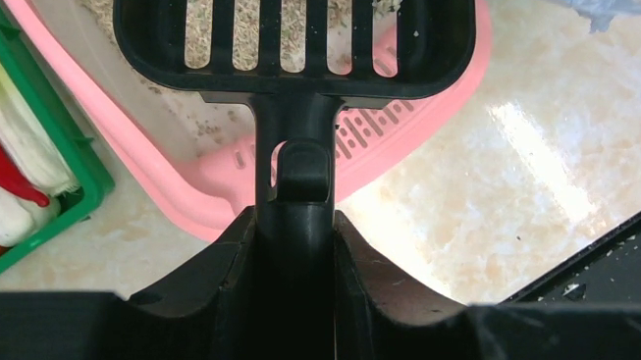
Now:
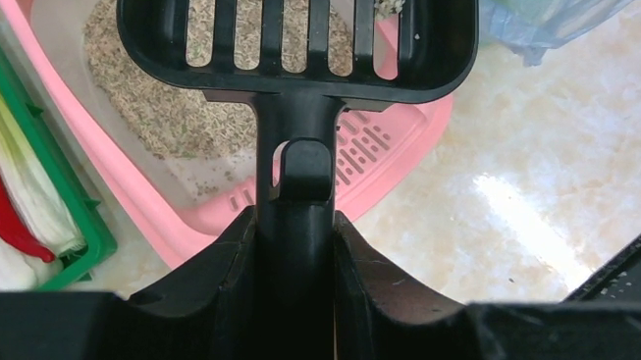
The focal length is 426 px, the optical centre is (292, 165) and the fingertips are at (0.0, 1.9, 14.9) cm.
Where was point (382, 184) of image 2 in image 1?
[402, 148]
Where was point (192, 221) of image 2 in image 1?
[193, 177]
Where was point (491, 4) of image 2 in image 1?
out of view
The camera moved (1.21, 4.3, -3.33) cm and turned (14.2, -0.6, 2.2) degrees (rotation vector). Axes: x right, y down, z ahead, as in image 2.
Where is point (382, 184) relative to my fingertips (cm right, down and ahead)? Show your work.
Same point in image 1: (402, 148)
Lens distortion: small
With the camera's turn undone = (402, 148) rotated by (-14.2, 0.6, -2.2) degrees = (410, 251)
Disparity in y = 251 - 184 = 67 px
Pixels from centre = 251 - 165 = 86 px
Depth = (focal length * move down - pixels from centre * move ahead) / disparity = (426 * 4.3 - 86 * (-3.33)) / 67 = (1831.8 - (-286.38)) / 67 = 2118.18 / 67 = 31.6 cm
Right of the camera = (x - centre x) * depth / focal length = (382 - 292) * 31.6 / 426 = 6.7 cm
Down from the camera = (y - centre y) * depth / focal length = (184 - 165) * 31.6 / 426 = 1.4 cm
Offset = (right, down, depth) - fingertips = (6.7, 1.4, 31.6) - (0.0, 1.9, 14.9) = (6.7, -0.5, 16.7) cm
If I closed now, would that point be between the fingertips? no
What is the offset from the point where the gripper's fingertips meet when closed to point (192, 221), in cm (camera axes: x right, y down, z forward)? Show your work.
Same point in image 1: (193, 177)
Lens distortion: small
With the camera's turn undone = (193, 177) rotated by (-14.2, 0.6, -2.2) degrees = (196, 289)
Disparity in y = 289 - 221 = 68 px
Pixels from centre = 289 - 165 = 124 px
Depth = (focal length * move down - pixels from centre * move ahead) / disparity = (426 * 4.3 - 124 * (-3.33)) / 68 = (1831.8 - (-412.92)) / 68 = 2244.72 / 68 = 33.0 cm
Right of the camera = (x - centre x) * depth / focal length = (192 - 292) * 33.0 / 426 = -7.7 cm
Down from the camera = (y - centre y) * depth / focal length = (221 - 165) * 33.0 / 426 = 4.3 cm
Offset = (right, down, depth) - fingertips = (-7.7, 4.3, 33.0) - (0.0, 1.9, 14.9) = (-7.7, 2.4, 18.1) cm
If I closed now, would that point be between the fingertips? no
